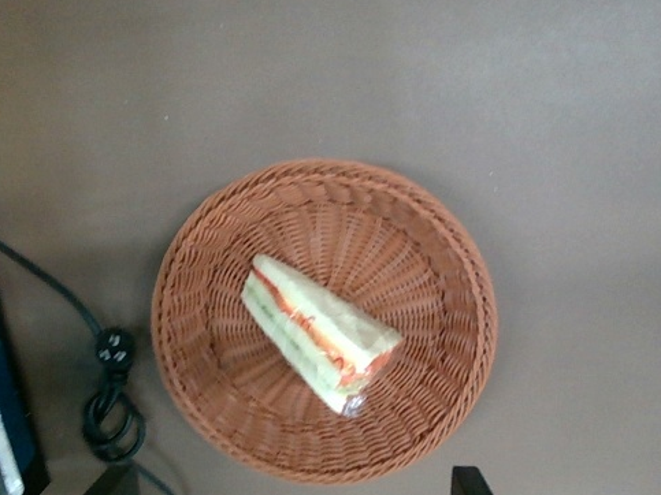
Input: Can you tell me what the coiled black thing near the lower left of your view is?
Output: It's a black electrical cable with a plug on it.
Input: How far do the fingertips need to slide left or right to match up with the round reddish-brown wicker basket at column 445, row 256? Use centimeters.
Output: Roughly 10.6 centimeters right.
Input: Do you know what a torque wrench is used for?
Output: It is used to tighten a bolt or nut to a specific torque.
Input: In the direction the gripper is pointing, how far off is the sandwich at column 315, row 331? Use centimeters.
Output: 26.0 centimeters ahead.
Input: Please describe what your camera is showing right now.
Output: I'm looking down at a plain grey surface with a round woven basket on it, and a wrapped sandwich lies inside the basket. To the left there is a black cable with a plug, next to part of a dark object at the edge of the view. Dark gripper tips show along the bottom.
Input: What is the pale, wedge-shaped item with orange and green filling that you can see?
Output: A wrapped sandwich.
